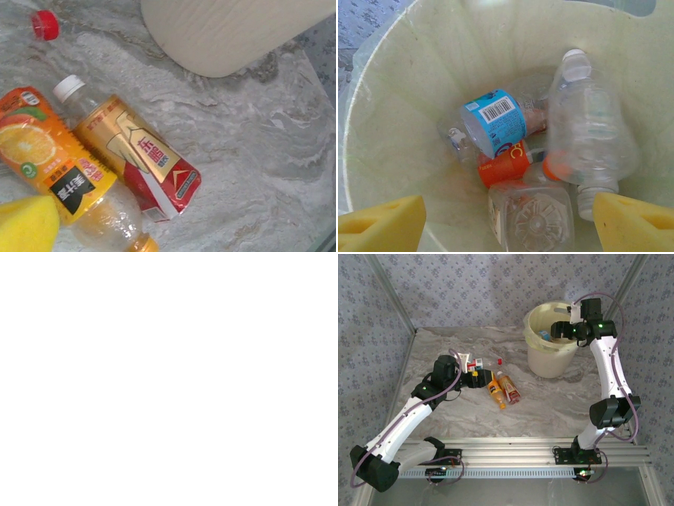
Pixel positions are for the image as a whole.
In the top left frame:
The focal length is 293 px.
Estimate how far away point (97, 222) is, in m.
0.257
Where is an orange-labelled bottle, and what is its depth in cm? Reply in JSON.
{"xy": [42, 158], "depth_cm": 24.8}
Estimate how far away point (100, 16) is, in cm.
40.9
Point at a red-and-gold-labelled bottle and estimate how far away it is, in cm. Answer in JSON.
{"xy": [143, 162], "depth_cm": 29.0}
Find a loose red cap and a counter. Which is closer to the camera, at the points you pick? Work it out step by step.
Loose red cap: at (45, 25), depth ~ 30.7 cm
Counter: at (277, 147), depth ~ 51.7 cm
Compare the depths: 30.7 < 51.7
Answer: loose red cap
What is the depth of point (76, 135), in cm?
28.8
